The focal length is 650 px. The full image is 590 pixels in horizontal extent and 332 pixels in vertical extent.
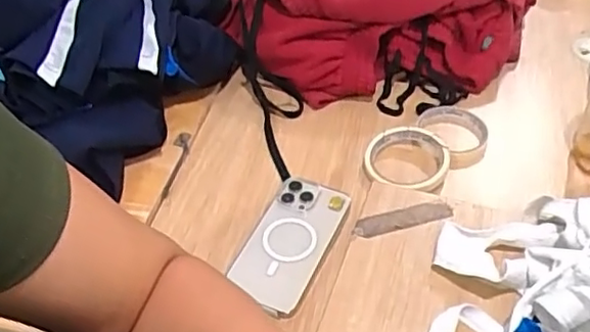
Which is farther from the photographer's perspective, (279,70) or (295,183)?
(279,70)

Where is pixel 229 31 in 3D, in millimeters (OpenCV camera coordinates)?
(-88, -182, 870)

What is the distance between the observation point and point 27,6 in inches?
28.88

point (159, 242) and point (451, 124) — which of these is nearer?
point (159, 242)

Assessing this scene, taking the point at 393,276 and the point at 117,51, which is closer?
the point at 393,276

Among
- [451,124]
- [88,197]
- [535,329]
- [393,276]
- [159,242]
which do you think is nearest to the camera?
[88,197]

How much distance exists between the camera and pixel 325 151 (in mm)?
771

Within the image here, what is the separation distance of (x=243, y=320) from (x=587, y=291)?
10.99 inches

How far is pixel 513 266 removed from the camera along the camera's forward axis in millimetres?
554

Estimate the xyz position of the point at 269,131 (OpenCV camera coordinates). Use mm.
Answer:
(-31, -43, 791)

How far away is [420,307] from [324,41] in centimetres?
37.6

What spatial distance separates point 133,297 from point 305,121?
49.1cm

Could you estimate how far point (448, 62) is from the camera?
2.754 feet

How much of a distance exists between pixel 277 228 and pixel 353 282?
0.11 meters

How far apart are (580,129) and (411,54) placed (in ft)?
0.75

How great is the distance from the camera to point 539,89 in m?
0.85

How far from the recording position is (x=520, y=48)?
907 mm

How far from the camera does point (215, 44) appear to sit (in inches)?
30.30

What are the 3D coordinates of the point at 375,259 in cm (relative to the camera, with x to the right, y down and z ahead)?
(7.5, 8.7, 60.0)

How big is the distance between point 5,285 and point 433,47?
2.125 ft

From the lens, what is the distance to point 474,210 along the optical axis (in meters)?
0.64

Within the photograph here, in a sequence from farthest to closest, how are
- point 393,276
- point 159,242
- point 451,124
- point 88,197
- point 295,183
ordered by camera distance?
1. point 451,124
2. point 295,183
3. point 393,276
4. point 159,242
5. point 88,197

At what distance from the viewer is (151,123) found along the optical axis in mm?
742
